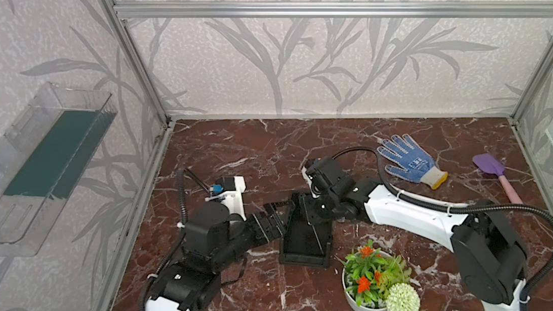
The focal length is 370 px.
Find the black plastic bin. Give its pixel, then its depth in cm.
(306, 241), 96.7 cm
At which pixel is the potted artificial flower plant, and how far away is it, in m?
(375, 286), 0.724 m
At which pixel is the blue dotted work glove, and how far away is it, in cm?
(416, 165), 110.8 cm
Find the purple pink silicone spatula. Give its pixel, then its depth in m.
(486, 162), 1.112 m
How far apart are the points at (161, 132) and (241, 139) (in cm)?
30.0
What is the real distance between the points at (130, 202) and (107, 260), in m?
0.178
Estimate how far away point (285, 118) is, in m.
1.251
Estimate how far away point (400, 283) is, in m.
0.740
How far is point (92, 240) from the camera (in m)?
0.911
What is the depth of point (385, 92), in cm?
121.4
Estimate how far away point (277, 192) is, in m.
1.053
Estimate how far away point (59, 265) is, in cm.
79.6
